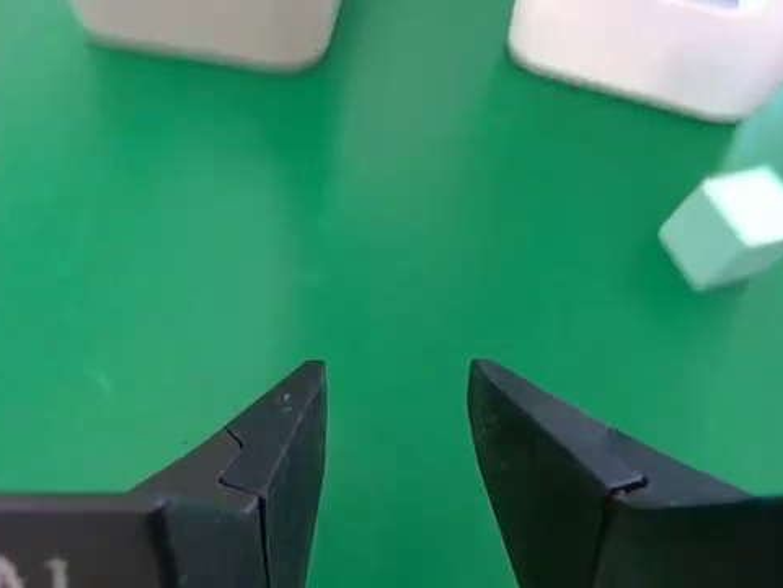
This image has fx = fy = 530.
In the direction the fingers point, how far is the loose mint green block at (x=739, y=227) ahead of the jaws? Around 3.2 inches forward.
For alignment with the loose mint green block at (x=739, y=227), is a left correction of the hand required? No
